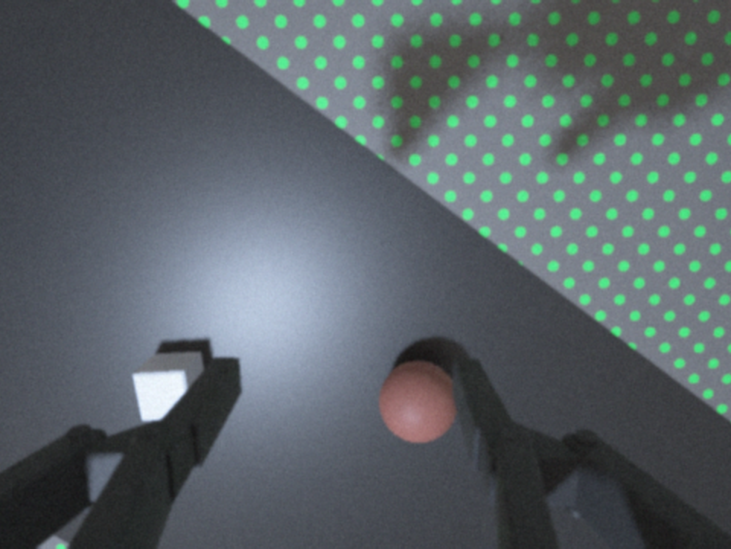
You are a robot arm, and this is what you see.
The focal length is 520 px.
The cube @ (165,382) from the ball @ (418,401), distance? Answer in millimeters.
=> 135
What distance is the spot at pixel (570,6) from the camera at? Answer in millimeters.
=> 250
What's the depth of the ball @ (418,401) in this frame? Answer in millimeters.
=> 263
How far would I have to move to get from the spot at pixel (428,331) to the spot at pixel (384,525) in a straight line? Answer in millimeters.
=> 134
What is the distance between the camera and the cube @ (165,382)? Answer in millimeters.
=> 281
Depth reading at the spot at pixel (384,525)? Answer in millimeters.
=> 331
Give the depth of the spot at pixel (46,267) relative to the camera. Answer in millimeters.
=> 297
